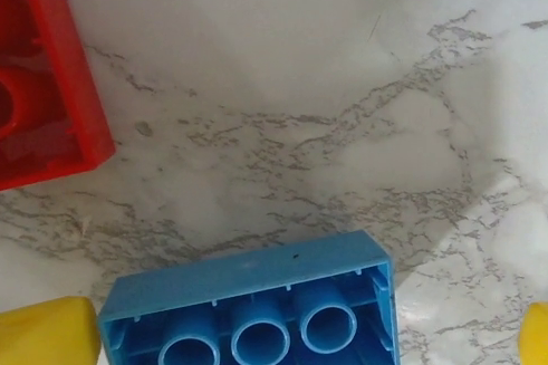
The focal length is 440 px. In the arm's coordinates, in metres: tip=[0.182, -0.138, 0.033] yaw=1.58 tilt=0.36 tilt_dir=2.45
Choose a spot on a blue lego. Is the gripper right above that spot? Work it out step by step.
Blue lego: pixel (250, 351)
Where the gripper would land: (305, 314)
Offset right in the image ≈ -0.013 m
Offset up in the image ≈ -0.009 m
Image right, in the arm's axes = (cos(yaw), sin(yaw)) = (cos(1.58), sin(1.58)) = (-0.009, 1.000)
Image up, in the arm's axes = (-sin(yaw), cos(yaw)) = (-1.000, -0.009)
Move = offset right × image right + offset up × image up = -0.013 × (-0.009, 1.000) + (-0.009) × (-1.000, -0.009) = (0.009, -0.013) m
Target = tip + move = (0.182, -0.138) + (0.009, -0.013) = (0.191, -0.151) m
Length of the move = √(0.009² + (-0.013)²) = 0.016 m
Lined up (within 0.02 m)? 0.016 < 0.02, so yes
